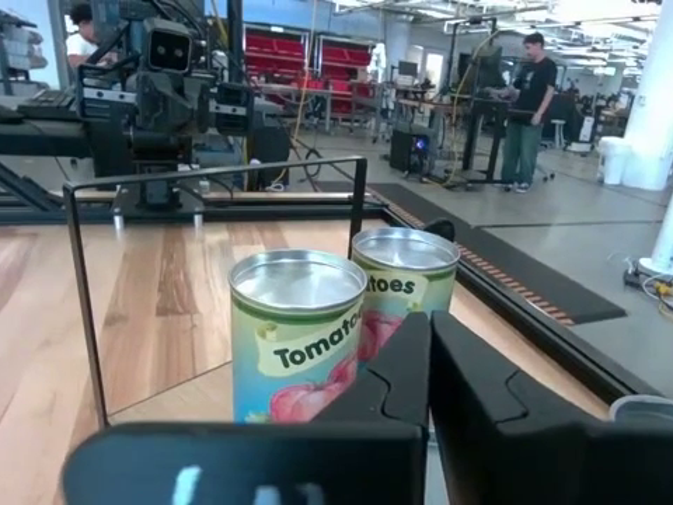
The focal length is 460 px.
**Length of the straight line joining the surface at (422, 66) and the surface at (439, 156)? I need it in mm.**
1031 mm.

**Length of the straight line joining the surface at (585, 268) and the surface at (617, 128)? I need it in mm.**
3205 mm.

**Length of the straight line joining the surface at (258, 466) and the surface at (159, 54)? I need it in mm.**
590 mm.

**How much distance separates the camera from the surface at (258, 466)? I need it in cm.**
3.6 cm.

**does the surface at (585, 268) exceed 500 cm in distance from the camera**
No.

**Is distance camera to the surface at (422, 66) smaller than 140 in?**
No.

